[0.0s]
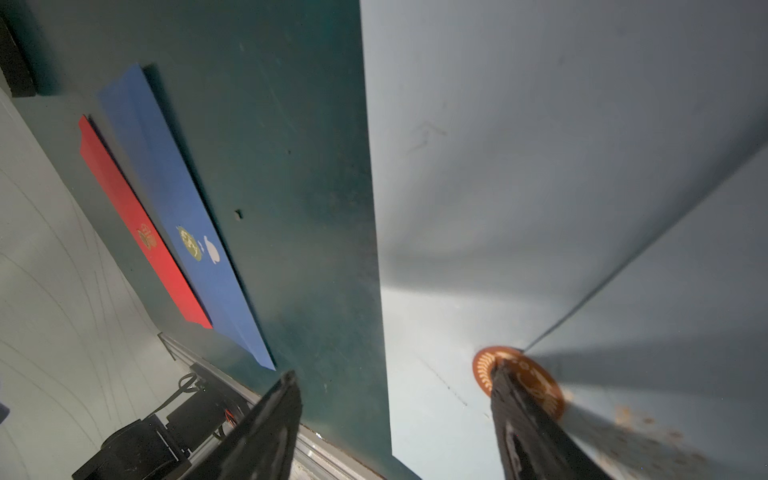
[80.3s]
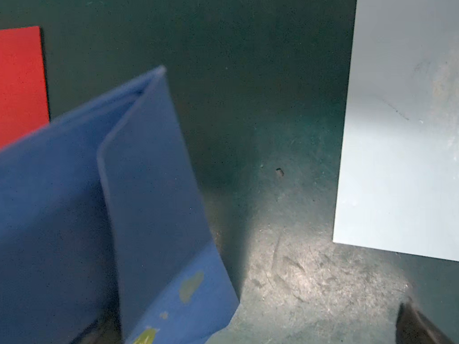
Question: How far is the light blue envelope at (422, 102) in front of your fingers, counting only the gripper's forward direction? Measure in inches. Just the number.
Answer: 5.2

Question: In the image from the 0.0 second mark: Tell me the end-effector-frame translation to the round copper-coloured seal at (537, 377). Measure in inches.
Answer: 1.9 right, then 0.3 up, then 0.1 back

